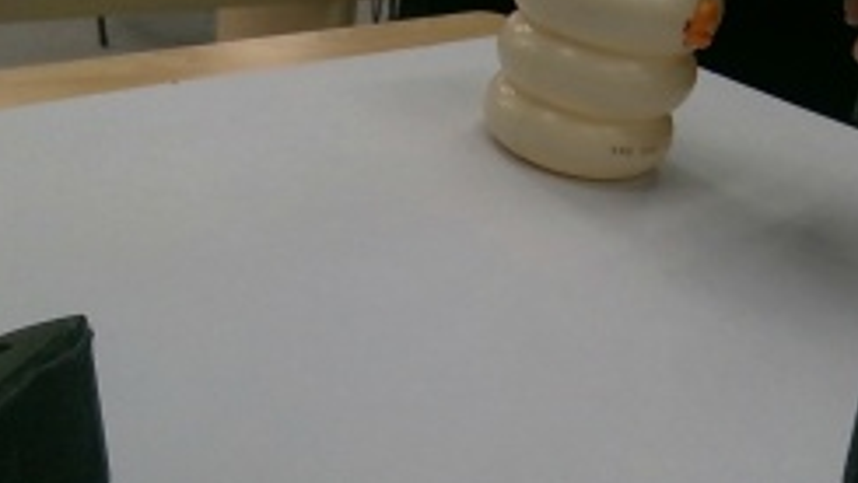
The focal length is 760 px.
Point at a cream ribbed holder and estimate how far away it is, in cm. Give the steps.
Location: (597, 57)
Opposite edges: (497, 38), (696, 82)
Span in pixels = sqrt((696 - 497)^2 + (82 - 38)^2) = 204 px
Actual span: about 10.0 cm
Distance from the camera = focal length * actual span / span in pixels = 760 * 10.0 / 204 = 37.3 cm
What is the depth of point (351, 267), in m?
0.30
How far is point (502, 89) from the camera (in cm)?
39.3
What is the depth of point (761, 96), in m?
0.55
